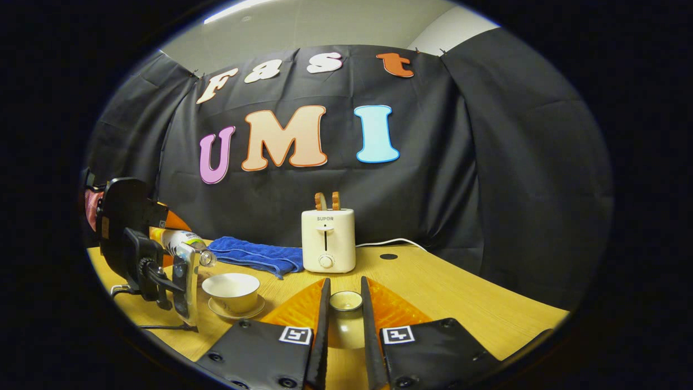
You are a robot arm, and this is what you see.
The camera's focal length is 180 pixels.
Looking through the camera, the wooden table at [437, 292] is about 267 millimeters away.
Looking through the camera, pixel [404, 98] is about 752 millimeters away.
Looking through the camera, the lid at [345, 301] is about 116 millimeters away.
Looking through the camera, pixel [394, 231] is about 696 millimeters away.
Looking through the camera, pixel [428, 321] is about 67 millimeters away.
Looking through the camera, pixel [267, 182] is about 739 millimeters away.
